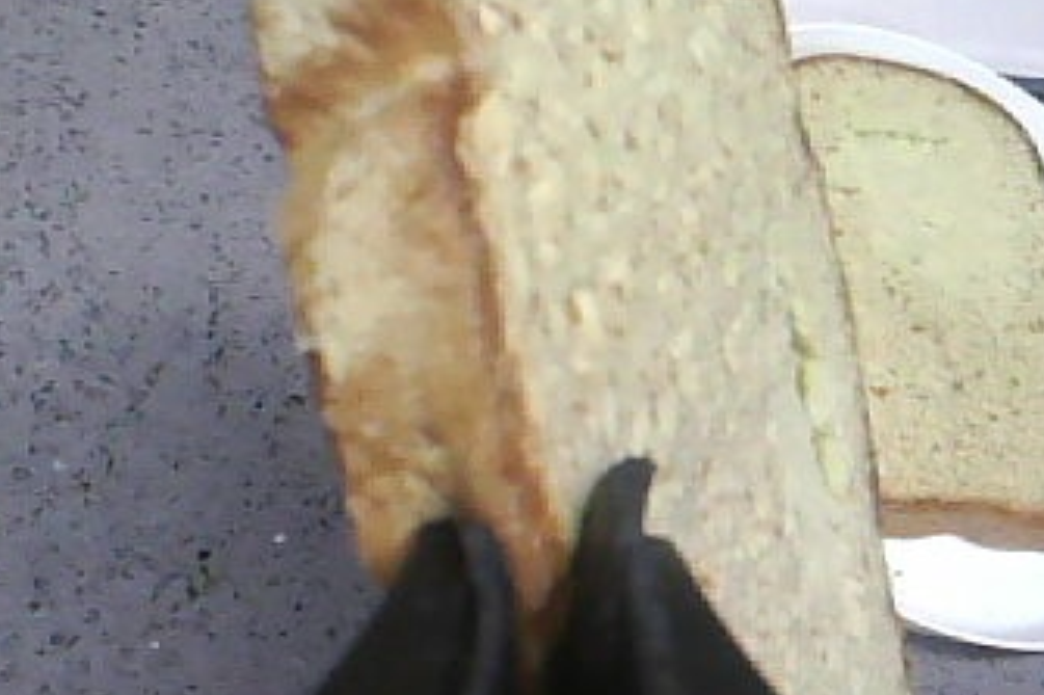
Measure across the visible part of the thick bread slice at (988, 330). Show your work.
Physical span ≈ 13.7 cm
Opposite edges: (940, 75), (1030, 547)
Span in pixels = sqrt((1030 - 940)^2 + (547 - 75)^2) = 481 px
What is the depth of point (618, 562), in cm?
11.1
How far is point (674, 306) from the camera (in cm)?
14.1
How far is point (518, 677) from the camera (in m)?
0.113
